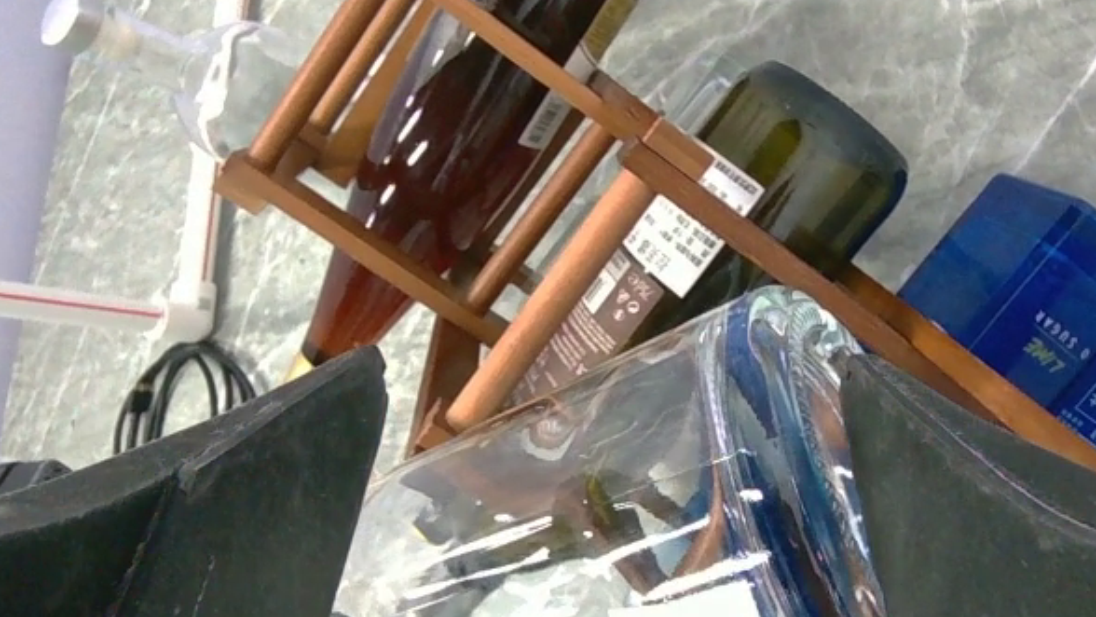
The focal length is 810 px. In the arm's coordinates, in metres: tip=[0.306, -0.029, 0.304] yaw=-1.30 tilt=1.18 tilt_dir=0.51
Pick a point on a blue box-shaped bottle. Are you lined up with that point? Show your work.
Blue box-shaped bottle: pixel (1033, 278)
Spot straight below the gripper: (924, 430)
Error right in the image ≈ 0.061 m
Error up in the image ≈ 0.048 m
Image right, in the arm's axes = (cos(yaw), sin(yaw)) = (cos(-1.30), sin(-1.30)) = (0.267, -0.964)
Image up, in the arm's axes = (-sin(yaw), cos(yaw)) = (0.964, 0.267)
Move = error right * image right + error up * image up = 0.061 * (0.267, -0.964) + 0.048 * (0.964, 0.267) = (0.063, -0.046) m
New position = tip + move = (0.306, -0.029) + (0.063, -0.046) = (0.369, -0.075) m
Distance to move = sqrt(0.063^2 + (-0.046)^2) = 0.078 m
Lined up (within 0.02 m)? 0.078 >= 0.02, so no
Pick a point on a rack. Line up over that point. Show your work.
Rack: pixel (364, 36)
Spot straight below the gripper: (924, 430)
Error right in the image ≈ -0.171 m
Error up in the image ≈ 0.154 m
Image right, in the arm's axes = (cos(yaw), sin(yaw)) = (cos(-1.30), sin(-1.30)) = (0.267, -0.964)
Image up, in the arm's axes = (-sin(yaw), cos(yaw)) = (0.964, 0.267)
Move = error right * image right + error up * image up = -0.171 * (0.267, -0.964) + 0.154 * (0.964, 0.267) = (0.103, 0.206) m
New position = tip + move = (0.306, -0.029) + (0.103, 0.206) = (0.409, 0.177) m
Distance to move = sqrt(0.103^2 + 0.206^2) = 0.230 m
Lined up already (within 0.02 m)? 0.230 >= 0.02, so no
